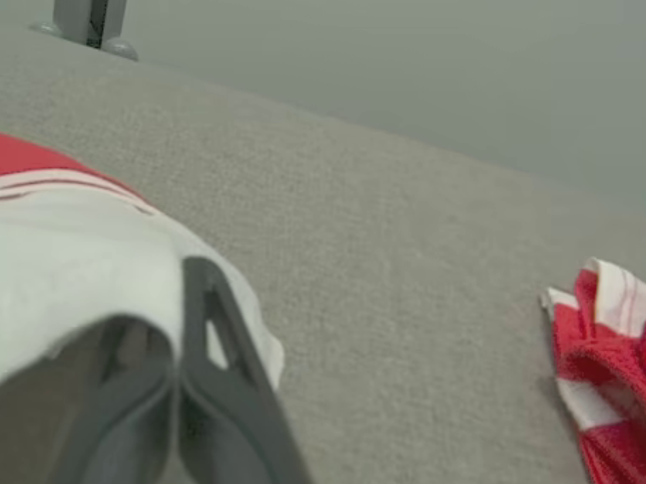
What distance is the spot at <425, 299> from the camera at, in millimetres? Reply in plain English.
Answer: The z-distance from the camera to the spot at <425, 299> is 278 millimetres.
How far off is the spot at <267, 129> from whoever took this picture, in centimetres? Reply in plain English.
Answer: From where the picture was taken, the spot at <267, 129> is about 35.8 centimetres away.
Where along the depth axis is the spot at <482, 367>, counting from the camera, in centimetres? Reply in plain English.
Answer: Relative to the camera, the spot at <482, 367> sits at a depth of 25.9 centimetres.
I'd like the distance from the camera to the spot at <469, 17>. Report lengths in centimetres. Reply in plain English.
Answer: The spot at <469, 17> is at a depth of 66.0 centimetres.
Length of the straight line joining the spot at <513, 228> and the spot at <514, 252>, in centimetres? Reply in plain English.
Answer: distance from the spot at <513, 228> to the spot at <514, 252> is roughly 2.3 centimetres
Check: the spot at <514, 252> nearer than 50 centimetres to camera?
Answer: Yes.
